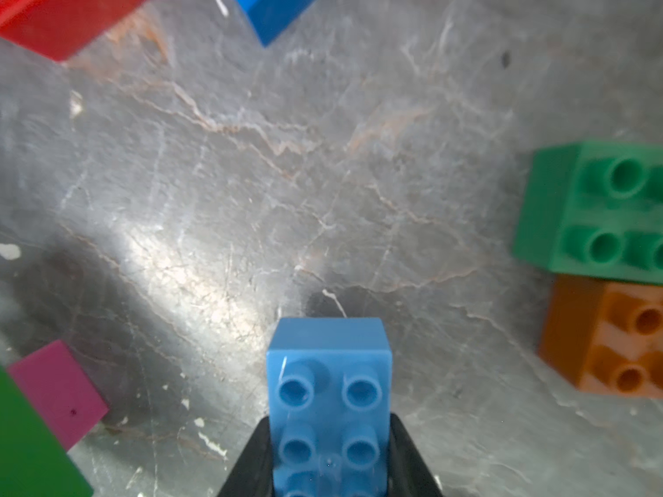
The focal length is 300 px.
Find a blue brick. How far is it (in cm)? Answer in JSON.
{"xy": [329, 357], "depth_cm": 7.5}
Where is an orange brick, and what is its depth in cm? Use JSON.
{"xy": [627, 337], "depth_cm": 8.4}
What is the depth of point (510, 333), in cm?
10.4
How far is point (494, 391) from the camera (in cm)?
10.9
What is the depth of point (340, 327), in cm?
8.5
